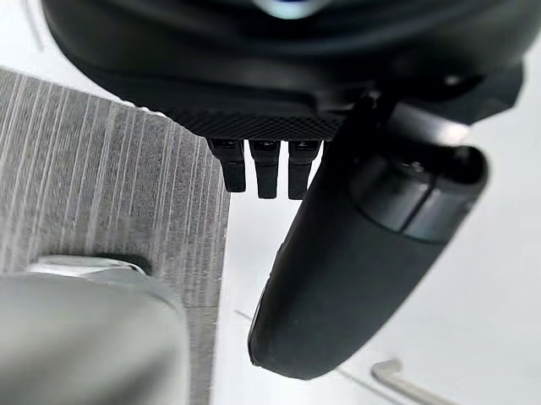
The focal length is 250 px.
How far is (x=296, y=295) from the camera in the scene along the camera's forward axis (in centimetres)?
6.2

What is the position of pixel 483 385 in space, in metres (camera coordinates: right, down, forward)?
(0.125, 0.108, 0.158)

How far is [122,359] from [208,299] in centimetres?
49.7

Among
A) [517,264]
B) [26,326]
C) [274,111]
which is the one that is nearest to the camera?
[274,111]

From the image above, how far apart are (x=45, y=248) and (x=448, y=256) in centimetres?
63.7

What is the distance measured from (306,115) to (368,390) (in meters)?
0.253

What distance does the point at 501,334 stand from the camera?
0.505 feet

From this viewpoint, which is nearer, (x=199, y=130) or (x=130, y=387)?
(x=199, y=130)

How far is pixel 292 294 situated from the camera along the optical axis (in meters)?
0.063

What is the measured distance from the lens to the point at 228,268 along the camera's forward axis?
60.2 cm

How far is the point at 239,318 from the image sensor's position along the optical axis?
0.517m

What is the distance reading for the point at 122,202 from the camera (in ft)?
1.775

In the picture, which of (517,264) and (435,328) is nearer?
(517,264)

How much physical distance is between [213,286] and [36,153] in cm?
44.1

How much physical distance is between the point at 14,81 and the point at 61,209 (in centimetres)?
25.8

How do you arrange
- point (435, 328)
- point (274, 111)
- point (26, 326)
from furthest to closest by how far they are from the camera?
point (435, 328) → point (26, 326) → point (274, 111)

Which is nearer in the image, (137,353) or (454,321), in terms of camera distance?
(137,353)

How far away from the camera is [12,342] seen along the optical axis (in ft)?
0.378

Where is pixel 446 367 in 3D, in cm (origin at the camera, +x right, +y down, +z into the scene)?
(11.4, 10.8, 17.8)

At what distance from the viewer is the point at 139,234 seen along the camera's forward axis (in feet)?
1.806

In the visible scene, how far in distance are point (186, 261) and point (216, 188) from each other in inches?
7.63

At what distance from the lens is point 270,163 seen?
0.150m

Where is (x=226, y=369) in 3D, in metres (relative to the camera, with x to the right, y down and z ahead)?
(-0.120, 0.332, 0.538)
